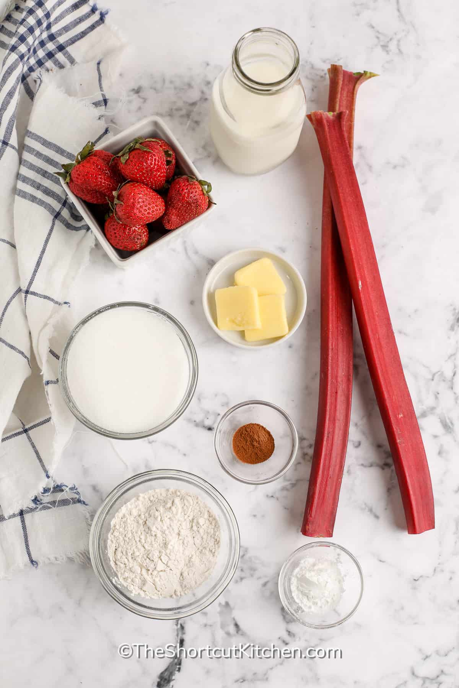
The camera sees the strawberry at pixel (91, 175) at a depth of 0.582m.
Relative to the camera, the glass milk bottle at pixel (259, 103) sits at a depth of 0.579m.
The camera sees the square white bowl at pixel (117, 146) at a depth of 0.615m.
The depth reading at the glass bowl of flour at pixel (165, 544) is 0.616m.
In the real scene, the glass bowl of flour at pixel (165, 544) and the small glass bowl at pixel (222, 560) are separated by 0.053m, point to point.
